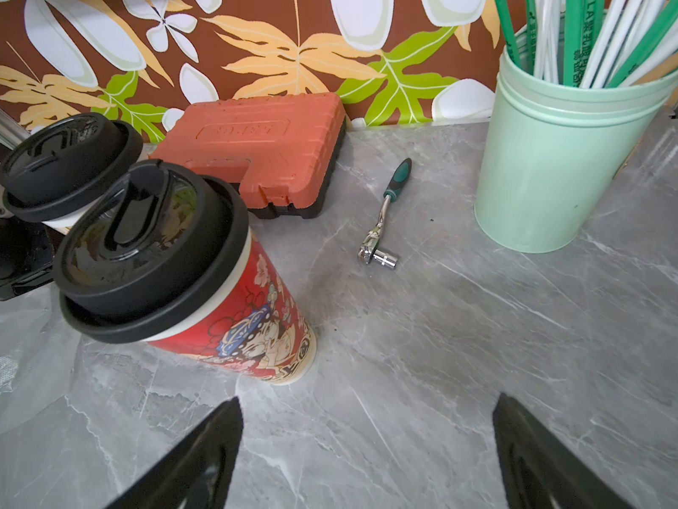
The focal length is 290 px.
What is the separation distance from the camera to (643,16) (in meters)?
0.173

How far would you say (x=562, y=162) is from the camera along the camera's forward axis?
0.633 feet

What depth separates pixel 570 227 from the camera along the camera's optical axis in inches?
9.72

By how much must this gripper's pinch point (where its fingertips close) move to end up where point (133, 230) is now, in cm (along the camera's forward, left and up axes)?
(4.0, 9.9, 6.0)

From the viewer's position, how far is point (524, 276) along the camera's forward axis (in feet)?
0.870

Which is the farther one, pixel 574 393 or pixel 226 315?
pixel 574 393

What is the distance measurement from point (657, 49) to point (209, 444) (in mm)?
296

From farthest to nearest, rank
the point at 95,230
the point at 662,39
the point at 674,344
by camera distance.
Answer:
the point at 674,344 > the point at 662,39 > the point at 95,230

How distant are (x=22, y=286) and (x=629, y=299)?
23.19 inches

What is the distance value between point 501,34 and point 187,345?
45.5 cm

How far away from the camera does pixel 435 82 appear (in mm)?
406

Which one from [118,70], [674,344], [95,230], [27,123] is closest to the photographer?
[95,230]

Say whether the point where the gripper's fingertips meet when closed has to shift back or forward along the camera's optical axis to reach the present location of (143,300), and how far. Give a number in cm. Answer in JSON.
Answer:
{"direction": "forward", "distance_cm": 2.7}

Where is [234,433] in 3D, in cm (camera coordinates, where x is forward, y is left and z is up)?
(9.8, 3.5, -5.6)

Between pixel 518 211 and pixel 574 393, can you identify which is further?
pixel 518 211

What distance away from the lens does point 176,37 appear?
44.0cm

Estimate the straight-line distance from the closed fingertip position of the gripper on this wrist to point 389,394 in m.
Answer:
0.163

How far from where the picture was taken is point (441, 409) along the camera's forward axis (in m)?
0.226

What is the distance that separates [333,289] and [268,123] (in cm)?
24.7

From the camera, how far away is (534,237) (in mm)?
260

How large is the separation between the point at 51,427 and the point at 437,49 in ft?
1.936

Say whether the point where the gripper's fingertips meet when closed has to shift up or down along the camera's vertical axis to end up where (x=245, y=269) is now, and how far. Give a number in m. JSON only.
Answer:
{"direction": "up", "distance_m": 0.043}

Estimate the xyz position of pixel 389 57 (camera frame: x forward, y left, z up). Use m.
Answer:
(0.394, -0.072, 0.257)

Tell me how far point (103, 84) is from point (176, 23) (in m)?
0.212

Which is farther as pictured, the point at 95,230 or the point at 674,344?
the point at 674,344

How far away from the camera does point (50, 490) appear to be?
27.1 cm

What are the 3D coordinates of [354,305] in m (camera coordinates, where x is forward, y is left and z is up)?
(0.293, -0.017, -0.049)
